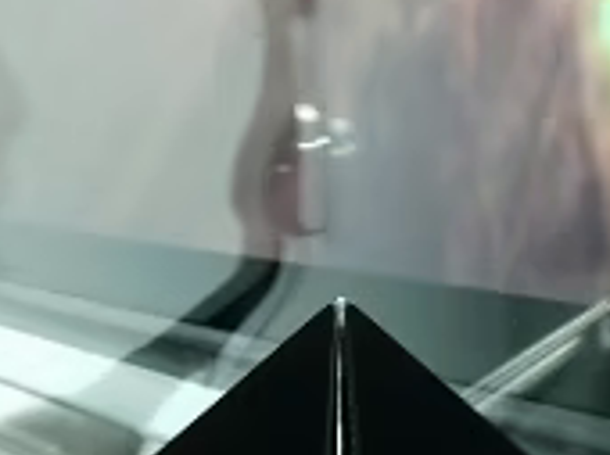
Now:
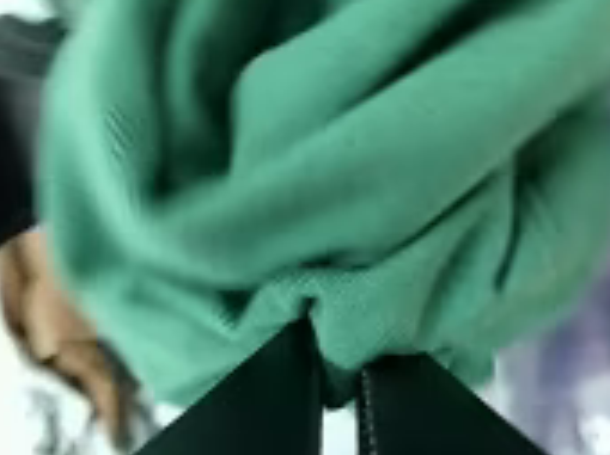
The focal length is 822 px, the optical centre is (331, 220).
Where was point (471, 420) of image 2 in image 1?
on the gripper
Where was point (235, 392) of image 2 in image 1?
on the gripper
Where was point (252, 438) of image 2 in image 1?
on the gripper
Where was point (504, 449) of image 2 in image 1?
on the gripper
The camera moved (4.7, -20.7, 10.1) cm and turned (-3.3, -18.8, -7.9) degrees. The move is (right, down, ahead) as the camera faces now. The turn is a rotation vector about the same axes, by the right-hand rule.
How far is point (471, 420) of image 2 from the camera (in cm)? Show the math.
Match in image 1: it moves with the camera, so can't triangulate
Depth ≈ 13.8 cm
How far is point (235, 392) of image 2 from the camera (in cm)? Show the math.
Match in image 1: it moves with the camera, so can't triangulate
Depth ≈ 14.5 cm
